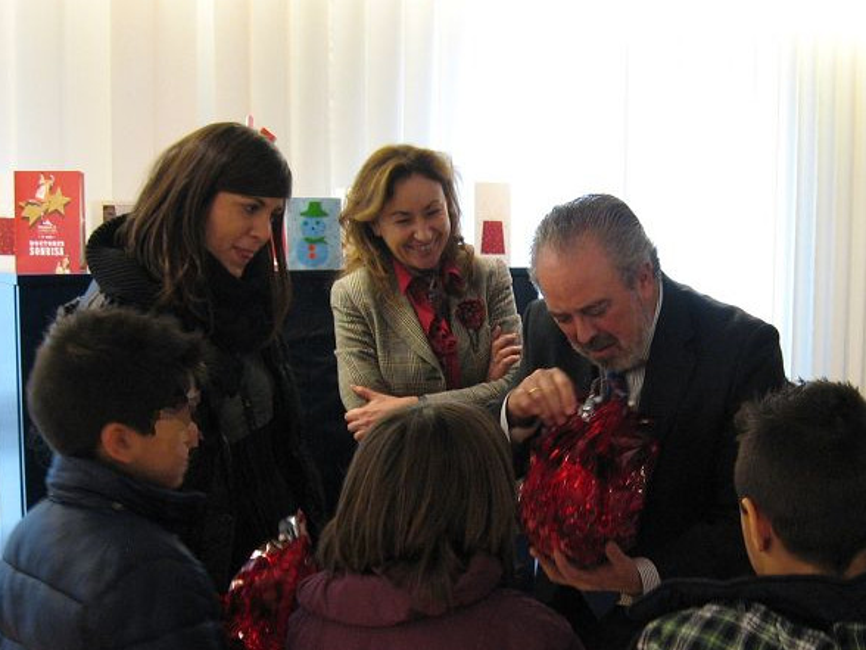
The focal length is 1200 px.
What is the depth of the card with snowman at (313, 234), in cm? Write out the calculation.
Endpoints: (313, 197), (313, 271)
Physical size ≈ 18.8 cm
Size in pixels = 271 − 197 = 74 px
Distance = focal length × physical size ÷ size in pixels = 1200 × 18.8 ÷ 74 = 304.9 cm
